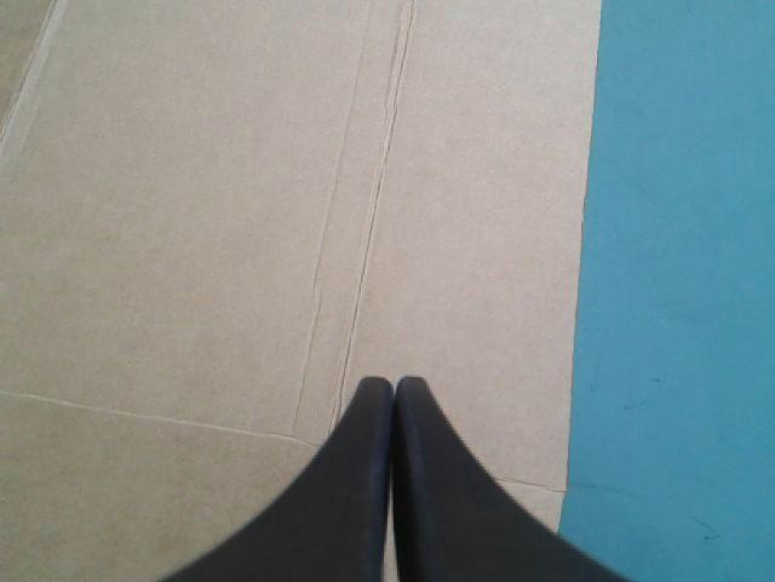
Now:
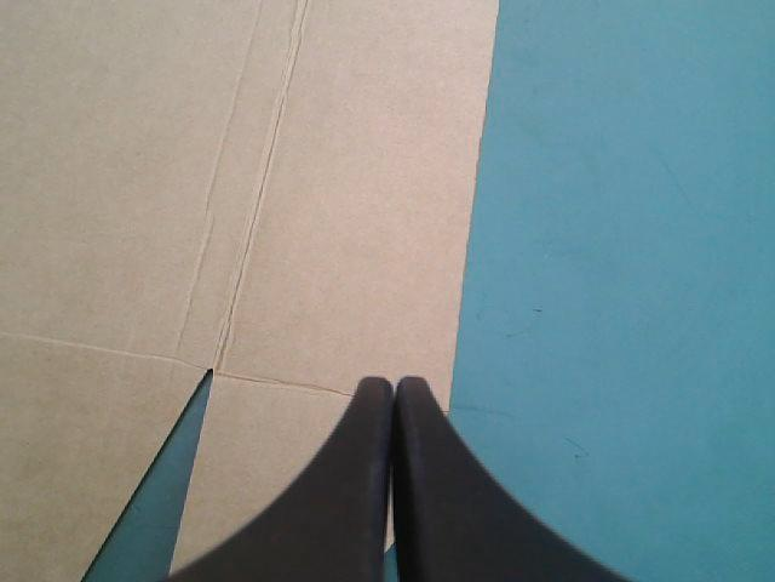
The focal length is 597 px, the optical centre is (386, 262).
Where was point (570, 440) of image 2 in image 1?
[699, 522]
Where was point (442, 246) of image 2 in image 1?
[549, 314]
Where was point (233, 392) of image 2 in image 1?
hidden
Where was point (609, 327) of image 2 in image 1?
[736, 397]
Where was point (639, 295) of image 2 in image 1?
[768, 360]
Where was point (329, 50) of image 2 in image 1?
[425, 118]
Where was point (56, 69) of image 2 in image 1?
[172, 158]
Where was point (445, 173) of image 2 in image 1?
[548, 237]
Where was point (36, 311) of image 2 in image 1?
[165, 392]
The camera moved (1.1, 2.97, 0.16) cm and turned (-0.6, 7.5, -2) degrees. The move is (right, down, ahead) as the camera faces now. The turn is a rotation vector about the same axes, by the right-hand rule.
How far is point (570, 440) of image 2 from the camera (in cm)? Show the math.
In image 1: (699, 522)
Lens distortion: small
Without the rotation = (699, 522) rotated by (0.6, -7.5, 2) degrees = (596, 509)
Shift in y = 509 − 440 = 69 px
Pixels from centre = 509 − 262 = 247 px
Depth = (focal length × move down − pixels from centre × move ahead) ÷ shift = (597 × 2.97 − 247 × 0.16) ÷ 69 = (1773.09 − 39.52) ÷ 69 = 1733.57 ÷ 69 = 25.1 cm
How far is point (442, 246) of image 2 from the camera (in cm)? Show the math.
In image 1: (549, 314)
Lens distortion: small
Without the rotation = (549, 314) rotated by (0.6, -7.5, 2) degrees = (466, 311)
Shift in y = 311 − 246 = 65 px
Pixels from centre = 311 − 262 = 49 px
Depth = (focal length × move down − pixels from centre × move ahead) ÷ shift = (597 × 2.97 − 49 × 0.16) ÷ 65 = (1773.09 − 7.84) ÷ 65 = 1765.25 ÷ 65 = 27.2 cm
